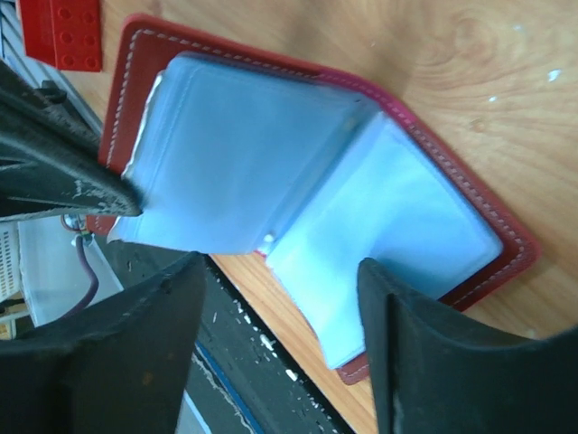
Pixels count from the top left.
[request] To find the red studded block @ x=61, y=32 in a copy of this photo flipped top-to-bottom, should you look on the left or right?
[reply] left
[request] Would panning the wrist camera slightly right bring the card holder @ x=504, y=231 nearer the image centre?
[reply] yes
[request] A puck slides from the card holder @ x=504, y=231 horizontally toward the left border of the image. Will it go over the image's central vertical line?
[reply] yes
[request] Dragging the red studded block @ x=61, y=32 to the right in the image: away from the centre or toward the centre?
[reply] toward the centre
